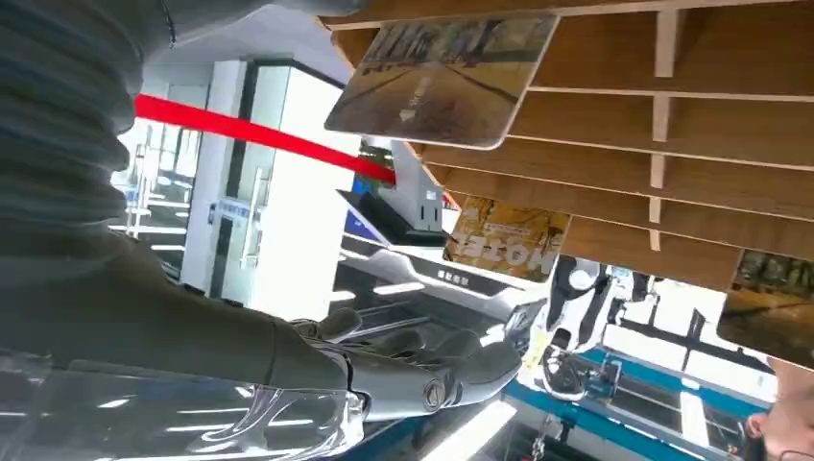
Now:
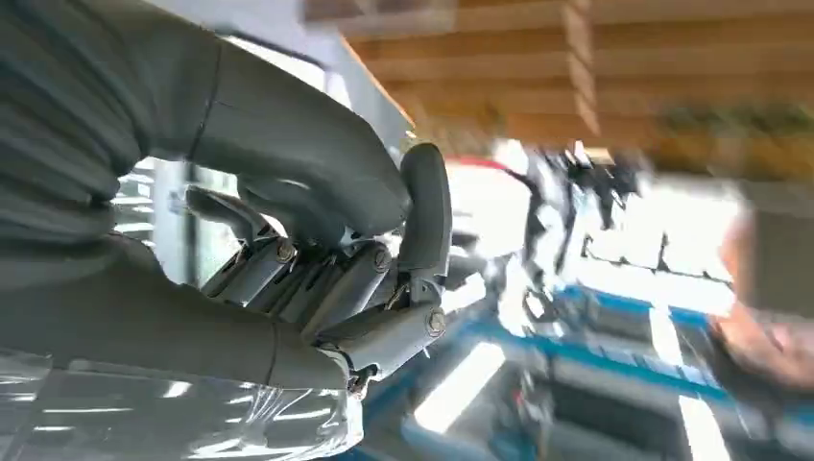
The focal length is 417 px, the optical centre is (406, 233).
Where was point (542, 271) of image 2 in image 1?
[569, 334]
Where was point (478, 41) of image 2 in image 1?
[544, 156]
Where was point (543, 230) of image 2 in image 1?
[574, 292]
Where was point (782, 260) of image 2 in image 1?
out of view
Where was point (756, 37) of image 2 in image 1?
out of view
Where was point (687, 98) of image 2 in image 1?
[784, 253]
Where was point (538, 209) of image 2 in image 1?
[568, 266]
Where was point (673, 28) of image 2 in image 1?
[779, 184]
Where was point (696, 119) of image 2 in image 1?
[794, 280]
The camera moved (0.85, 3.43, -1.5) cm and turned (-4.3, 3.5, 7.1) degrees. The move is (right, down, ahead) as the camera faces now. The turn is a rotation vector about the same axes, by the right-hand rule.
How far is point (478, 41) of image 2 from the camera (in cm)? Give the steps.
Match in image 1: (544, 156)
Lens distortion: small
Corrected for the turn = (544, 156) rotated by (4.3, -3.5, -7.1) degrees = (506, 110)
Disparity in y = 110 - 41 = 69 px
Pixels from centre = 110 - 233 = -123 px
Depth = (focal length · move down - pixels from centre · move ahead) / disparity = (417 · 3.43 - (-123) · (-1.5)) / 69 = (1430.31 - 184.5) / 69 = 1245.81 / 69 = 18.1 cm
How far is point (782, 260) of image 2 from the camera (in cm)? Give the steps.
Match in image 1: out of view, so can't triangulate
Depth by eye ≈ 18.1 cm
